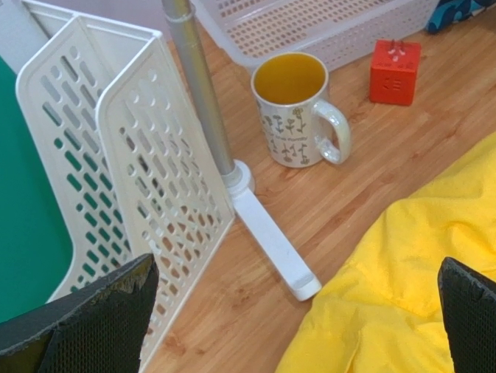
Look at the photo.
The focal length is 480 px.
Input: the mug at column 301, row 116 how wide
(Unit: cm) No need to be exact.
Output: That'd be about 8 centimetres.
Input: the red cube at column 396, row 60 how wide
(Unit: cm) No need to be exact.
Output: That'd be about 6 centimetres.
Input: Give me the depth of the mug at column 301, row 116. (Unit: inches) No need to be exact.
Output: Approximately 21 inches.
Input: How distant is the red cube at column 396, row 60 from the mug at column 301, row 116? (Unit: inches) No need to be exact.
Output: Best guess: 7 inches.
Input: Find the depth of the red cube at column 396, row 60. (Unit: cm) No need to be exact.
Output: Its depth is about 62 centimetres.
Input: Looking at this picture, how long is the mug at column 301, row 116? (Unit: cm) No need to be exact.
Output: I'd say 14 centimetres.
